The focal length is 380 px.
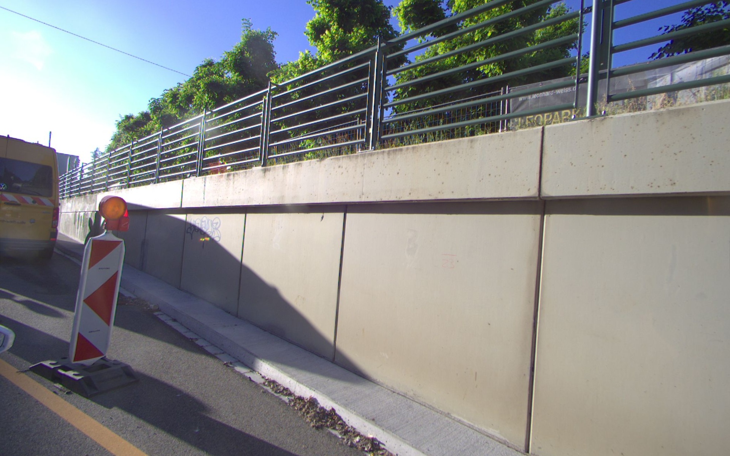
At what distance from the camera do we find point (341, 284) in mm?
3990

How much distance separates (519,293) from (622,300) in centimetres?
63

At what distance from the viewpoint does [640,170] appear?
226cm

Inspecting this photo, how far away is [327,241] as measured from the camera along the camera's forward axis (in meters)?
4.17

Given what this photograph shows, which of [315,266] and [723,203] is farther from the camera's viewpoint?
[315,266]

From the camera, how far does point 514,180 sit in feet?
9.08

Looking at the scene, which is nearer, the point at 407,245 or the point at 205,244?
the point at 407,245

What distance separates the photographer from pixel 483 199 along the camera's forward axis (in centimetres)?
289

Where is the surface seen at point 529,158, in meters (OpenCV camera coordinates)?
(1.17, -0.55, 2.69)

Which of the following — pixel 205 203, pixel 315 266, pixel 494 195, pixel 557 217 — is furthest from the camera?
pixel 205 203

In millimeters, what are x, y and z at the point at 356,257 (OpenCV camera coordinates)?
(-110, 189, 3887)

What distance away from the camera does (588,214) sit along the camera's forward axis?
8.30ft

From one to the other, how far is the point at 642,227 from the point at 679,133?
551 millimetres

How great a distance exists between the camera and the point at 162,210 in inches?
287

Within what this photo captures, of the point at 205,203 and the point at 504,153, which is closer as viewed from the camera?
the point at 504,153

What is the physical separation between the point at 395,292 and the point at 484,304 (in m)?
0.86

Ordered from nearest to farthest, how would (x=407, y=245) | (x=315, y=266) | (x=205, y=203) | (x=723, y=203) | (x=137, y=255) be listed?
(x=723, y=203) → (x=407, y=245) → (x=315, y=266) → (x=205, y=203) → (x=137, y=255)

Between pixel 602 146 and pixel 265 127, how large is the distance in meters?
4.19

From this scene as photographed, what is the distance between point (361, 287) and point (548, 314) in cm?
176

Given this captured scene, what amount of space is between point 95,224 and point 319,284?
9712 mm

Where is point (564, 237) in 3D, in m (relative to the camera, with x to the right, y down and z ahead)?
(1.38, 0.00, 2.62)

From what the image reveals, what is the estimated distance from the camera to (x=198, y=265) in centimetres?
625

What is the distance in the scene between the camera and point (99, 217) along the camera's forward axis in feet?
35.1
